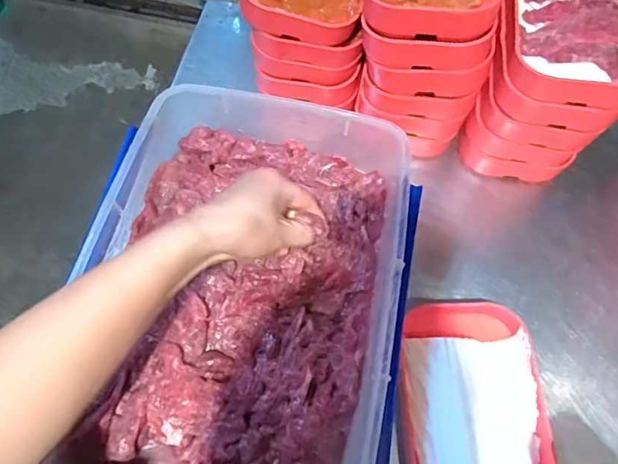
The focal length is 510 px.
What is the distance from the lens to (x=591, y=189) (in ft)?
1.927

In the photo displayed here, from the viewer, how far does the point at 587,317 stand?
541 mm

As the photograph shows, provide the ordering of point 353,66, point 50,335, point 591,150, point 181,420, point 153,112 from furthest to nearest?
point 591,150 > point 353,66 > point 153,112 > point 181,420 > point 50,335

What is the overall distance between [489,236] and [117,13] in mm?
1586

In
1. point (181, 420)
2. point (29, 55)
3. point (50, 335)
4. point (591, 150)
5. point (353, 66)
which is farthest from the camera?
point (29, 55)

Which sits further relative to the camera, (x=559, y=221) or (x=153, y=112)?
(x=559, y=221)

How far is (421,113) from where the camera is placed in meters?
0.525

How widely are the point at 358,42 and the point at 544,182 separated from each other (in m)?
0.277

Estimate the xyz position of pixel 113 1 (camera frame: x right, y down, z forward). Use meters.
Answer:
(-0.653, -0.773, 1.610)

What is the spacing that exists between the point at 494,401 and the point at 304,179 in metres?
0.296

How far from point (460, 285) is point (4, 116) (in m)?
1.565

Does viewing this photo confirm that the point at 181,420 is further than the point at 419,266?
No

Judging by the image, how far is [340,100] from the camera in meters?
0.589

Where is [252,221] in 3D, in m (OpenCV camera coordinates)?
(-0.042, -0.009, 0.376)

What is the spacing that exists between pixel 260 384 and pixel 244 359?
0.025 meters

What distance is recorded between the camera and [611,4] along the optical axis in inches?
18.04

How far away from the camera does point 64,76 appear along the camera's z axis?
161.2cm

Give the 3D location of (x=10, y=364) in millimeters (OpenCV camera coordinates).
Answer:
(-171, 74, 298)

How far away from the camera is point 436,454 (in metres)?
0.460

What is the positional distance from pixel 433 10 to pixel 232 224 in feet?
0.836

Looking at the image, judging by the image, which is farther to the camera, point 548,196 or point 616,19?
point 548,196

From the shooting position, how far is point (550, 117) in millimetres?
486

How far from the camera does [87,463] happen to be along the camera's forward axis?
15.89 inches
